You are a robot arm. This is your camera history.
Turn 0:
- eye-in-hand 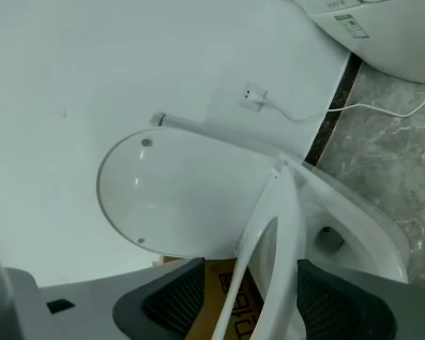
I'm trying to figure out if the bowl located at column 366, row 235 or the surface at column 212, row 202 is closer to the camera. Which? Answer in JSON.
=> {"answer": "bowl located at column 366, row 235"}
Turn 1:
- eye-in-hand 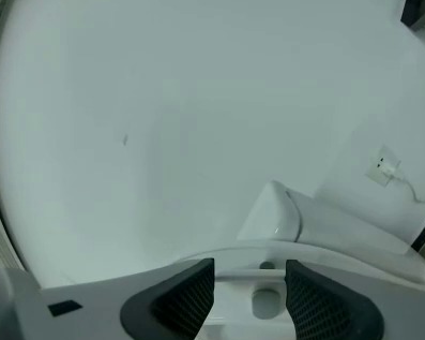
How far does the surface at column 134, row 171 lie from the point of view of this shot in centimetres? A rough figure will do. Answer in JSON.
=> {"answer_cm": 42}
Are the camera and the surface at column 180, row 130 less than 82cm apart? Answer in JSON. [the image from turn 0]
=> {"answer": true}
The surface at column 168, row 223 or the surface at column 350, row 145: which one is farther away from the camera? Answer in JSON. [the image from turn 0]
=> {"answer": "surface at column 350, row 145"}
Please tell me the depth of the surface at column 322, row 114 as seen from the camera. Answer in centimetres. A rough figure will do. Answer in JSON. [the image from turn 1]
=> {"answer_cm": 29}
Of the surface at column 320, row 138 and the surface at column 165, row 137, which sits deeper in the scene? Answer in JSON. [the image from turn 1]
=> {"answer": "surface at column 165, row 137"}
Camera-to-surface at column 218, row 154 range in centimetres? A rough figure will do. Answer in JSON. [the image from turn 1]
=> {"answer_cm": 36}
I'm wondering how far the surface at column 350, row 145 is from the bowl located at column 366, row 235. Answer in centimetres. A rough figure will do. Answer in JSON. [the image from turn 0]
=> {"answer_cm": 59}
